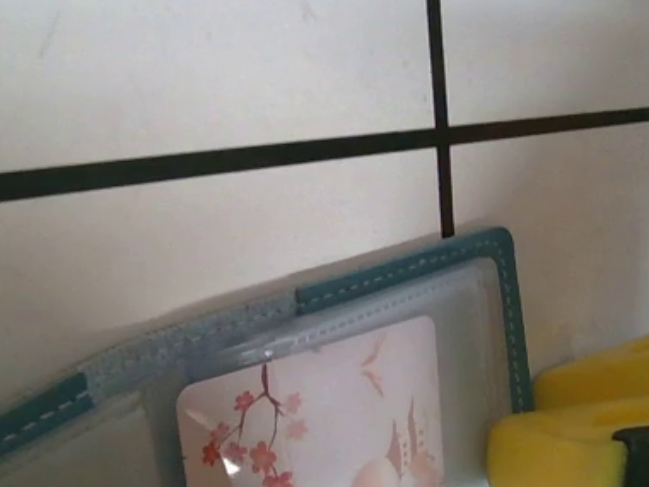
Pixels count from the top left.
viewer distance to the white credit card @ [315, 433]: 4.6 in.
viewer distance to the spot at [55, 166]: 3.7 in.
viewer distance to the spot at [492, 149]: 6.0 in.
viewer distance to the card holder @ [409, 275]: 5.3 in.
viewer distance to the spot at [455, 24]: 5.6 in.
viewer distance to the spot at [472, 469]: 5.8 in.
